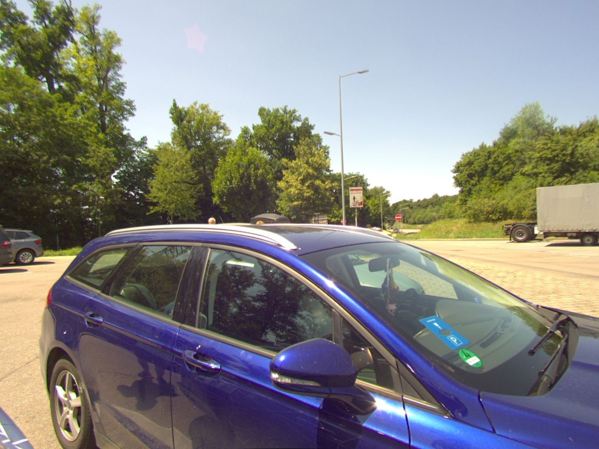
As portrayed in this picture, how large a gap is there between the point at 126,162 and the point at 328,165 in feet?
83.4

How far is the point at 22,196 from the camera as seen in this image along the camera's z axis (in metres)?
23.1

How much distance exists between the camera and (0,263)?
41.9 feet

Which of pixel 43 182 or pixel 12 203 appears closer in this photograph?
pixel 12 203

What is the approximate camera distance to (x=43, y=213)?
25.9 metres

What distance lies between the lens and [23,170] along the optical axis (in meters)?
24.9

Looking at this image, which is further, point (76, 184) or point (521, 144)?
point (521, 144)

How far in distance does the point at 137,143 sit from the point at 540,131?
45.9 meters

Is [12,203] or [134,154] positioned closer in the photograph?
[12,203]

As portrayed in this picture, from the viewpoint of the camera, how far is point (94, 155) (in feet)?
89.5

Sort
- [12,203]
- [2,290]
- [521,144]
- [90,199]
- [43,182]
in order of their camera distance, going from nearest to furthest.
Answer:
[2,290], [12,203], [43,182], [90,199], [521,144]

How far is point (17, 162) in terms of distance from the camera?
84.4 feet

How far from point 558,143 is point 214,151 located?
39.2 m

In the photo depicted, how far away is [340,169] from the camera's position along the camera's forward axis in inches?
1077

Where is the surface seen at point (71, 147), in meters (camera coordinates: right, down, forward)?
(-17.45, -5.67, 27.89)

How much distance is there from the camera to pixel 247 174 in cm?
3537

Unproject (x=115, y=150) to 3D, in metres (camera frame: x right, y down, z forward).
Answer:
(-17.50, -6.82, 34.86)

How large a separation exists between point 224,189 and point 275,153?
39141 mm

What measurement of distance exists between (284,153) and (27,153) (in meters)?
49.9

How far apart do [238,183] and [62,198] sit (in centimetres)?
1392

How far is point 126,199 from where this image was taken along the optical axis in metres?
39.5

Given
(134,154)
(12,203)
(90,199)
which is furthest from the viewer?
(134,154)

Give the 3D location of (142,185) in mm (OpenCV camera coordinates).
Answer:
(-15531, -3732, 36281)
